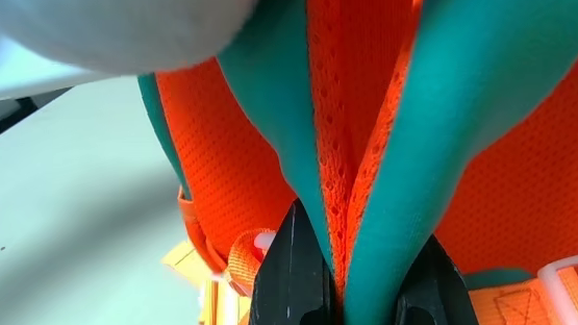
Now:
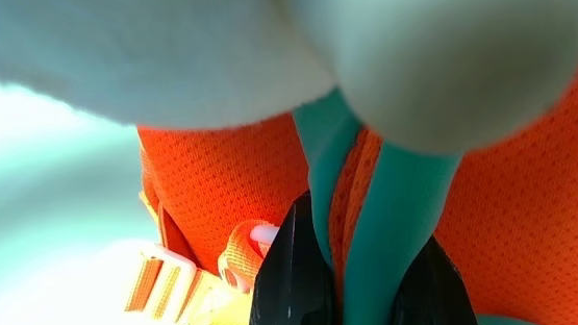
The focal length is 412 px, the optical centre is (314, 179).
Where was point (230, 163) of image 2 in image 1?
hidden
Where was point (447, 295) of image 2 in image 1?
on the gripper
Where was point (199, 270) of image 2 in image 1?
out of view
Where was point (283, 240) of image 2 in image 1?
on the gripper
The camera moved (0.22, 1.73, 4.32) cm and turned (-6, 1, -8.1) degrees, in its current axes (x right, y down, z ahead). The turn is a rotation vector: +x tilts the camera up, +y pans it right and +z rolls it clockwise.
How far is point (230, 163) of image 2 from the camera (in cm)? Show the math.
Match in image 1: hidden, so can't triangulate
Estimated depth ≈ 12.7 cm
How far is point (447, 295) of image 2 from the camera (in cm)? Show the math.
Match in image 1: it moves with the camera, so can't triangulate
Estimated depth ≈ 8.2 cm
